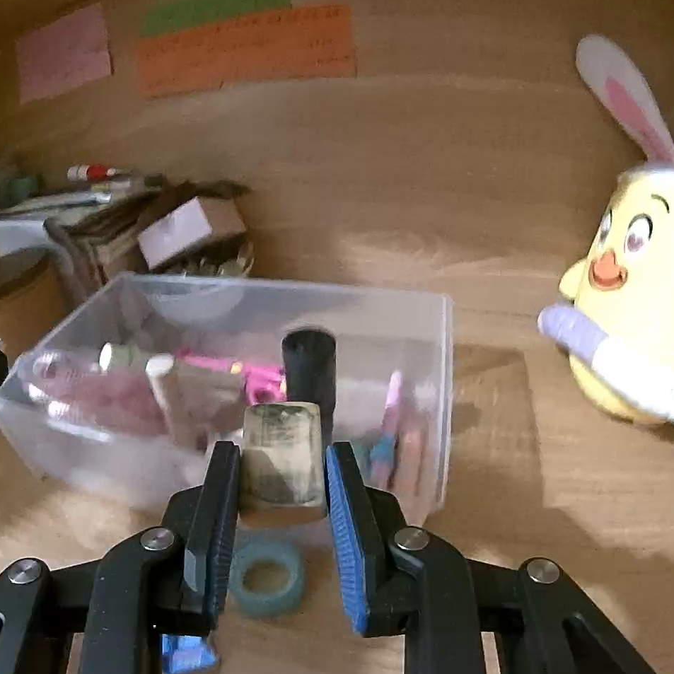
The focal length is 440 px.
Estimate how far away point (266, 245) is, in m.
0.413
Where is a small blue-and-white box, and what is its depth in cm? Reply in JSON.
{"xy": [188, 658], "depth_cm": 16.1}
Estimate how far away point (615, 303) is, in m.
0.206
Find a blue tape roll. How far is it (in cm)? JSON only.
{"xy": [267, 577], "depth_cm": 20.3}
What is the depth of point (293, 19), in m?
0.281
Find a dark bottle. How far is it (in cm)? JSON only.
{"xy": [310, 364], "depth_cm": 20.3}
